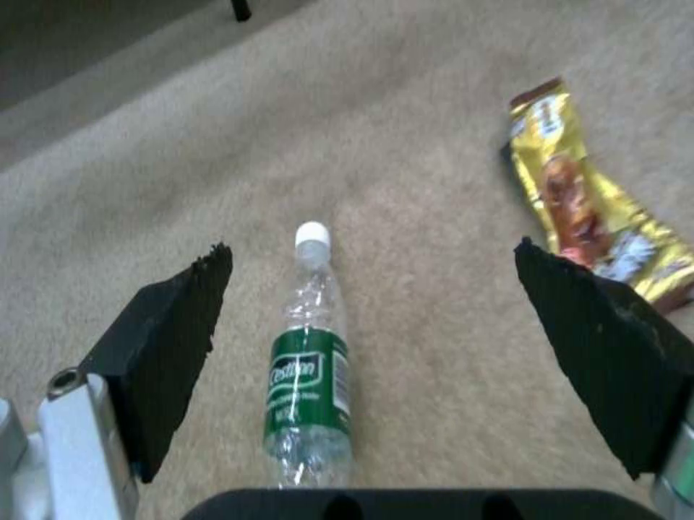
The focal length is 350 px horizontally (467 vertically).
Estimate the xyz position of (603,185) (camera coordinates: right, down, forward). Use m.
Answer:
(0.211, -0.047, 0.287)

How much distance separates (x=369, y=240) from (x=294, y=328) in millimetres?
105

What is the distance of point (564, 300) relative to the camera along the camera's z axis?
99 mm

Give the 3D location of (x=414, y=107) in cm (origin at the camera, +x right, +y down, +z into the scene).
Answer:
(7.6, -13.2, 40.3)

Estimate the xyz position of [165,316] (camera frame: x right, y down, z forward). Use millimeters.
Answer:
(-45, 10, 86)

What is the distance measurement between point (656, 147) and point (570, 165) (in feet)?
0.295

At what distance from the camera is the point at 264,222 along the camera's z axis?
37.2cm

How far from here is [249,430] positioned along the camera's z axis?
273mm

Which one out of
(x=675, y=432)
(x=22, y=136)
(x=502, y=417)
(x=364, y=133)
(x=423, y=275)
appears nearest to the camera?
(x=675, y=432)

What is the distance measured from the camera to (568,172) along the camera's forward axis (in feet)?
0.990

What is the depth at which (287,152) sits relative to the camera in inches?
16.27

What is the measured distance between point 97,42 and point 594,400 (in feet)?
2.769

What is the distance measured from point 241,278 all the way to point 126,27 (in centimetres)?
56.1

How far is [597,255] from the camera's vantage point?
0.265 meters

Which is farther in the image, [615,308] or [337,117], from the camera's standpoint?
[337,117]

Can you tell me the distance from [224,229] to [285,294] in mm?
103

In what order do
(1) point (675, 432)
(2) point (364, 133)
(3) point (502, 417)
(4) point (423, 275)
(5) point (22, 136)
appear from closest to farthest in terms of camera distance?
1. (1) point (675, 432)
2. (3) point (502, 417)
3. (4) point (423, 275)
4. (2) point (364, 133)
5. (5) point (22, 136)

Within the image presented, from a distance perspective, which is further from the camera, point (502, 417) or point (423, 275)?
point (423, 275)

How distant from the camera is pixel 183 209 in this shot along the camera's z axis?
1.316ft

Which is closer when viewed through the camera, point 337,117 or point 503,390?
point 503,390

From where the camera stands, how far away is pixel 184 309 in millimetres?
95

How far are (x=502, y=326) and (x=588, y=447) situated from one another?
0.079 meters

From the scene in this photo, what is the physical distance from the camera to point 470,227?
0.319m
